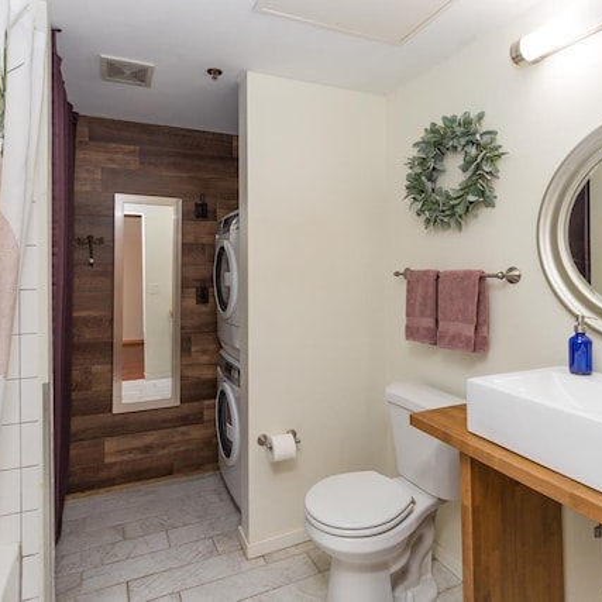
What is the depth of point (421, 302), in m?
1.852
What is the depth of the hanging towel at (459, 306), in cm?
166.6
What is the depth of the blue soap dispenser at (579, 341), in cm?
127.7
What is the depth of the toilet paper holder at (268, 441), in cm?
197.2
